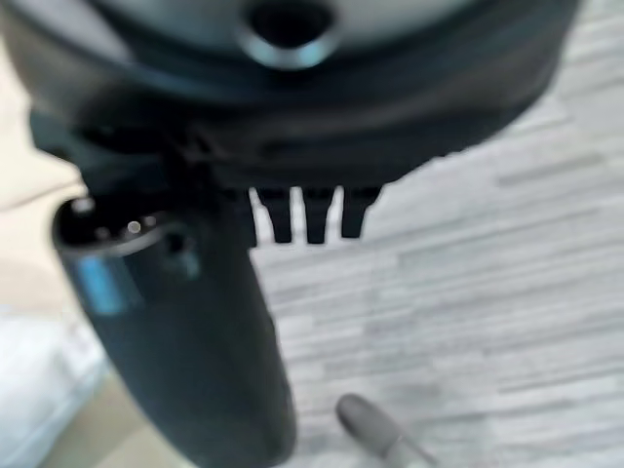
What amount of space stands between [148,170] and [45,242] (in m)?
0.46

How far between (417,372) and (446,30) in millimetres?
618

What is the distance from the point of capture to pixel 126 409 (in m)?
0.35

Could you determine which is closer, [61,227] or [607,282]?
[61,227]

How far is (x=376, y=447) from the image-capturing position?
1.753 feet

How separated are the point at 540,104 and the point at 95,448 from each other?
1018mm

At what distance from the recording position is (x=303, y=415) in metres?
0.59

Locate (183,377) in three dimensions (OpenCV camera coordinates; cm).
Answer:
(-3.4, 3.6, 8.0)

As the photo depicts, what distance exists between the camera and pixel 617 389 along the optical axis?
47.3 cm

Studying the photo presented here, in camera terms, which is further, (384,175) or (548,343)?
(548,343)

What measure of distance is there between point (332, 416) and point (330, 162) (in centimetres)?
62.3

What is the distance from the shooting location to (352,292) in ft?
2.16

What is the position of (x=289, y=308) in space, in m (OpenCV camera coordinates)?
(-0.050, 0.152, 0.686)

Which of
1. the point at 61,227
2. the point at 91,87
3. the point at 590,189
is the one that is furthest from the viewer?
the point at 590,189

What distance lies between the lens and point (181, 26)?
4.1cm

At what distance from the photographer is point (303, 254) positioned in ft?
2.39

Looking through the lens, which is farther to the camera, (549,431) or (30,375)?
(549,431)

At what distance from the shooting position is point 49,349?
0.21 meters

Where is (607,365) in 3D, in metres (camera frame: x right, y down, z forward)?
(0.499, 0.205, 0.489)

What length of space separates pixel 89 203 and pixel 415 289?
629mm

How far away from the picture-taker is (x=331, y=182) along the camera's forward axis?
7.4 centimetres

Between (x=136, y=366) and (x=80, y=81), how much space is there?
0.07 metres

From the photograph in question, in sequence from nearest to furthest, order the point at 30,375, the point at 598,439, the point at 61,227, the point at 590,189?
1. the point at 61,227
2. the point at 30,375
3. the point at 598,439
4. the point at 590,189
